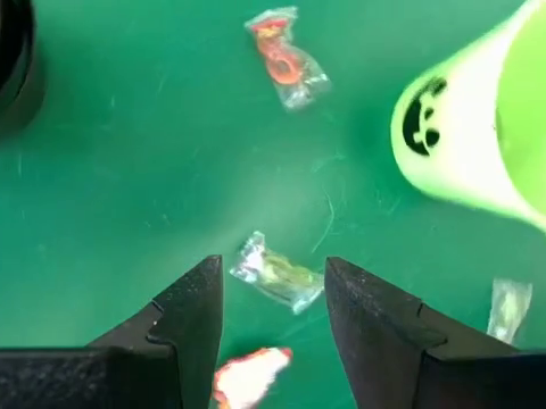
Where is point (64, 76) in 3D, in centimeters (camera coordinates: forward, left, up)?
(24.7, 14.7, 9.0)

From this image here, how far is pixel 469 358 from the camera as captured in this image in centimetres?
5.2

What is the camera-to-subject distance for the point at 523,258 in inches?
14.36

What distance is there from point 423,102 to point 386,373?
24.7 cm

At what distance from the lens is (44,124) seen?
0.245 meters

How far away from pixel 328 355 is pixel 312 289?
0.062m

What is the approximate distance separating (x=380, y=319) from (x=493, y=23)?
363 millimetres

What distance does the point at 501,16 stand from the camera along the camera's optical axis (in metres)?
0.339

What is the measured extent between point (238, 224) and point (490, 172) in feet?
0.557

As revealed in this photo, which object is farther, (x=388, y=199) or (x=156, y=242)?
(x=388, y=199)

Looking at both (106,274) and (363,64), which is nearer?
(106,274)

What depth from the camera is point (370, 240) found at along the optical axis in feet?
1.051

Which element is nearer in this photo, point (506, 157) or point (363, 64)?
point (363, 64)

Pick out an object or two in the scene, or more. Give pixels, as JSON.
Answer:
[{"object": "clear pale candy", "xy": [275, 276]}]

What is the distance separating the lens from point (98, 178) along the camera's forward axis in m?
0.258

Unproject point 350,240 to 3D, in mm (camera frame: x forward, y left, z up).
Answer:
(315, -65, -30)

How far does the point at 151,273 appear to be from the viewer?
27.2 cm

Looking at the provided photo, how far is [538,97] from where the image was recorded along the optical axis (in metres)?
0.317
